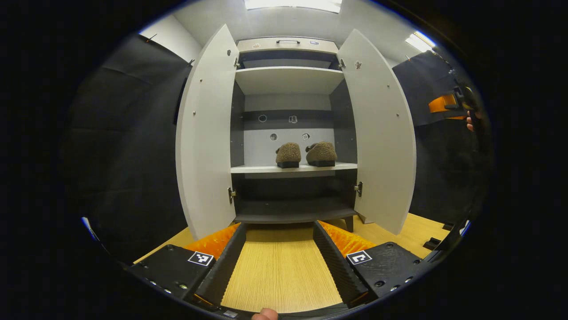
- how far away is pixel (260, 245) from the camera in this shot
[cm] Just the number.
= 39.6
- Tell me the distance from the camera to pixel (336, 166). [cm] Just the number.
= 42.2
- Tell me which of pixel (212, 187) and pixel (199, 93) is more distant from the lens.
= pixel (212, 187)
